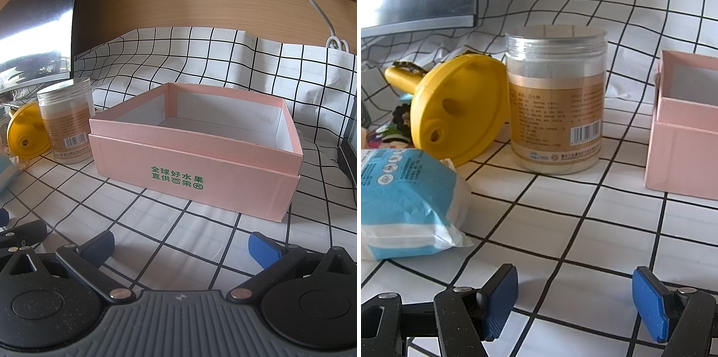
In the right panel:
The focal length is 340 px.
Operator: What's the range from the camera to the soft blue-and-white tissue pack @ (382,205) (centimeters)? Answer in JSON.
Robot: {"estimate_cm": 15.8}
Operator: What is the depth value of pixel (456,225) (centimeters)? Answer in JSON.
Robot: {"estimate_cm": 16.7}
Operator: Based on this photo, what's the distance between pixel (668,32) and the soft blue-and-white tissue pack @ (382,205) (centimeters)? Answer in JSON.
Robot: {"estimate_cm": 39.8}
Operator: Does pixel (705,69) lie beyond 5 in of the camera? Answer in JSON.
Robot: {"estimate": true}
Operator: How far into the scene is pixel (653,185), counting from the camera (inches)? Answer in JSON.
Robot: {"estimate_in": 9.1}
